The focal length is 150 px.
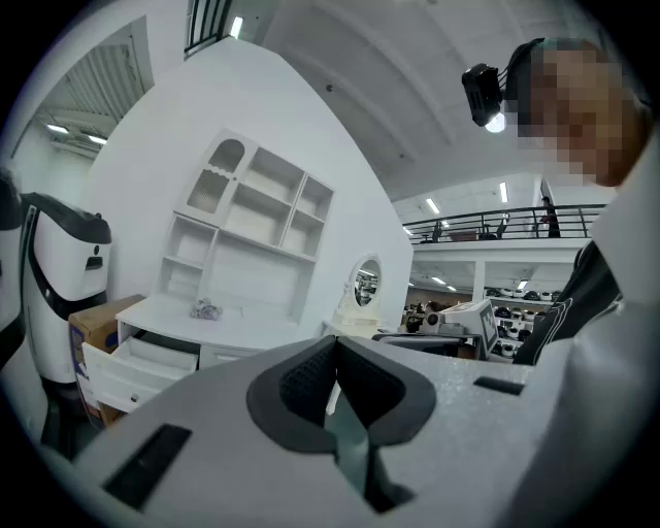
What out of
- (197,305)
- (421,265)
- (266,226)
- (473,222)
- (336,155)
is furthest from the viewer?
(421,265)

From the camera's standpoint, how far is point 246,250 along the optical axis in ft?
3.643

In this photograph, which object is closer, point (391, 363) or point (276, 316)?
point (391, 363)

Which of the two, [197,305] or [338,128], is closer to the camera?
[197,305]

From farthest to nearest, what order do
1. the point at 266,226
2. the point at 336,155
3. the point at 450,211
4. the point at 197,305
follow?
the point at 450,211 > the point at 336,155 > the point at 266,226 > the point at 197,305

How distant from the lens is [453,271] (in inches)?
210.49

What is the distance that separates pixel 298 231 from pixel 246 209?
46.8 cm

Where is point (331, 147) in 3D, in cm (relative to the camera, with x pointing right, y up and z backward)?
(-0.6, 127.5, -150.6)

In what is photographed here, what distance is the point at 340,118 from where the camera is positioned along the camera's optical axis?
327.9cm

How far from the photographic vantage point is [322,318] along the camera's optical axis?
4.952 feet

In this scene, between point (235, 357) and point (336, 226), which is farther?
point (336, 226)

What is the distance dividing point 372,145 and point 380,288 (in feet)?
14.402

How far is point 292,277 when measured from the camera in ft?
4.362

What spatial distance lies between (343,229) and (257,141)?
1178 millimetres

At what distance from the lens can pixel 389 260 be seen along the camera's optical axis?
215.0 centimetres

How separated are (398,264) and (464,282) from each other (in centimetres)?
545.4

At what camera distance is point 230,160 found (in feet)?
2.598

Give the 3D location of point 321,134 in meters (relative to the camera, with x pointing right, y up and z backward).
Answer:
(-0.119, 1.399, -1.419)

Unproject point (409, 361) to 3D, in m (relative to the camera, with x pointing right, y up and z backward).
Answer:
(0.040, -0.051, -0.067)

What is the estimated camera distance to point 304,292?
1189mm

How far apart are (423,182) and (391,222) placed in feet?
13.424

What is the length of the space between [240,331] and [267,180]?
1.144 meters

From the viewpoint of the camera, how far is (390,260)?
2.169m
